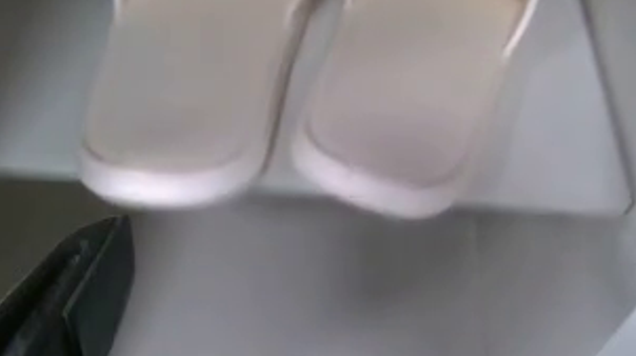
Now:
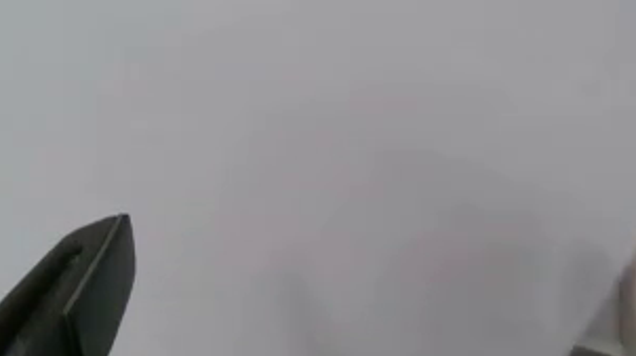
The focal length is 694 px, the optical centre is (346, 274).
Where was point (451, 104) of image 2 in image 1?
out of view
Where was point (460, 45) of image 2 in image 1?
out of view
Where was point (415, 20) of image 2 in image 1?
out of view
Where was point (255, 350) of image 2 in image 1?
out of view
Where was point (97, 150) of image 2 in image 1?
out of view
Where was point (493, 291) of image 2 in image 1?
out of view
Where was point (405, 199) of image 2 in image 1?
out of view
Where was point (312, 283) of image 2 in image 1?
out of view
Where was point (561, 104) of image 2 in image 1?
out of view
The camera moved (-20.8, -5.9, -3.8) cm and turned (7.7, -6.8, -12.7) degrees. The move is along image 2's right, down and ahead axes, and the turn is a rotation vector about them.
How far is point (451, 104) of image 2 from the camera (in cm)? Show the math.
In image 1: out of view, so can't triangulate
Depth by eye ≈ 19.1 cm
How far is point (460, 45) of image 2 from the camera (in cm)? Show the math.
In image 1: out of view, so can't triangulate
Depth by eye ≈ 17.8 cm
